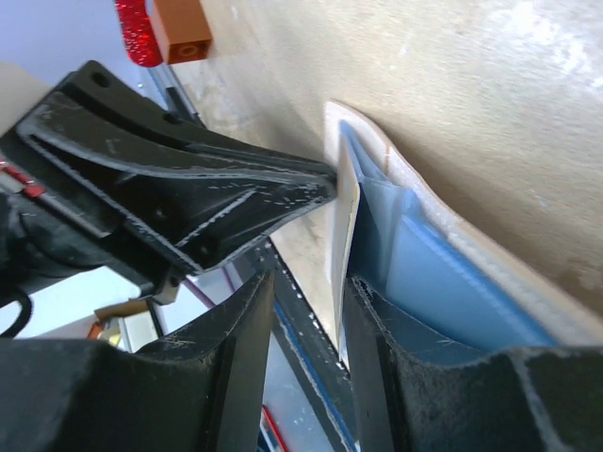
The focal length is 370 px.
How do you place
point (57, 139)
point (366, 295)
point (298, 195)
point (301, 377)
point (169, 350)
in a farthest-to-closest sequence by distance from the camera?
point (301, 377) > point (298, 195) > point (57, 139) > point (366, 295) > point (169, 350)

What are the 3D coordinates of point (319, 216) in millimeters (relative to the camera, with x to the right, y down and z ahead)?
(6, -9, 212)

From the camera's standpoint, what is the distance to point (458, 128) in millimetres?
111

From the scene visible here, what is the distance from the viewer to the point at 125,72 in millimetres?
560

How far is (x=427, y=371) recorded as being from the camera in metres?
0.05

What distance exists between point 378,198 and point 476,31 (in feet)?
0.19

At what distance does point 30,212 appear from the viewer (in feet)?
0.48

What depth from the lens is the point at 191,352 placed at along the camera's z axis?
66mm

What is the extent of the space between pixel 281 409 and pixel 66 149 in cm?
42.2

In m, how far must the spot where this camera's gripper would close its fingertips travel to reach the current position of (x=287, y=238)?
0.12

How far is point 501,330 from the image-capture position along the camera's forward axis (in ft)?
0.33

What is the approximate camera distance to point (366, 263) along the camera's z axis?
0.15 m

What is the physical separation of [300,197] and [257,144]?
0.10 m

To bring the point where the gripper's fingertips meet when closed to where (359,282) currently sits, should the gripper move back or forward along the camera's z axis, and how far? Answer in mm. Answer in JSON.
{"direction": "back", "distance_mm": 25}

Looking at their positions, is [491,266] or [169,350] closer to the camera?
[169,350]

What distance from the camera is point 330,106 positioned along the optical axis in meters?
0.16

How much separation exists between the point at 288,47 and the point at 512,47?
11.6 centimetres

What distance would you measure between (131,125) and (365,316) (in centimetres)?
12.9

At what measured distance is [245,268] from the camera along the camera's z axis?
0.39m

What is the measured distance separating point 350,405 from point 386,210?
0.19 meters

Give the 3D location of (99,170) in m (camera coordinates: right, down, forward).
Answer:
(-0.086, -0.025, 0.151)

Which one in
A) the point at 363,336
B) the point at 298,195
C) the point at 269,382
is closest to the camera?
the point at 363,336

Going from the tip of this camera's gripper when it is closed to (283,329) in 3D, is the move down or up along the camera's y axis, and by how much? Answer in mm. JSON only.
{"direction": "down", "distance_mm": 70}

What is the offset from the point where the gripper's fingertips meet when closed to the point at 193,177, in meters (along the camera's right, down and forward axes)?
(-0.047, -0.041, 0.005)

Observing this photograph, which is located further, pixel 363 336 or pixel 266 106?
pixel 266 106

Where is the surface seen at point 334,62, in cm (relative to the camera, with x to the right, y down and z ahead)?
(1.1, -6.9, 15.1)

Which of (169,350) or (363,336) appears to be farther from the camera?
(363,336)
